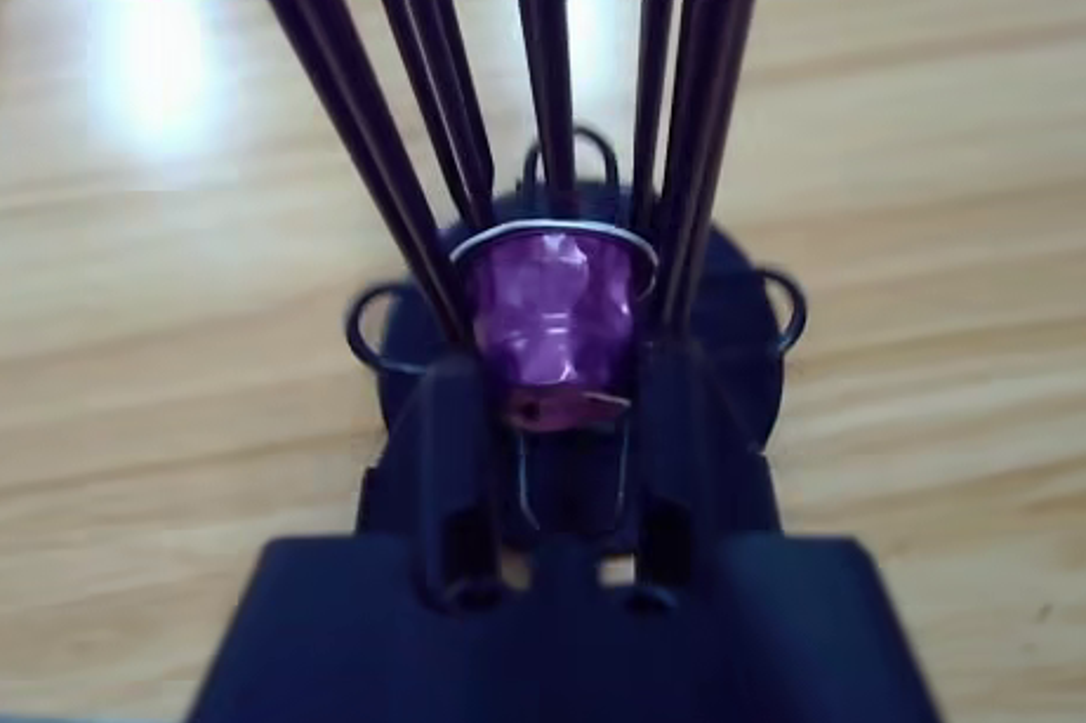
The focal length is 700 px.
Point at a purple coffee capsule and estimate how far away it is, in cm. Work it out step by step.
Location: (557, 288)
Edges: (476, 343), (642, 297)
Size in pixels = √((642 - 476)² + (343 - 297)²) = 172 px
True size ≈ 2.6 cm
Distance from the camera = focal length × true size / size in pixels = 700 × 2.6 / 172 = 10.6 cm
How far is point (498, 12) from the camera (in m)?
0.240
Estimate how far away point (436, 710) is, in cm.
4.7
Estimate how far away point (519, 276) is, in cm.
10.4
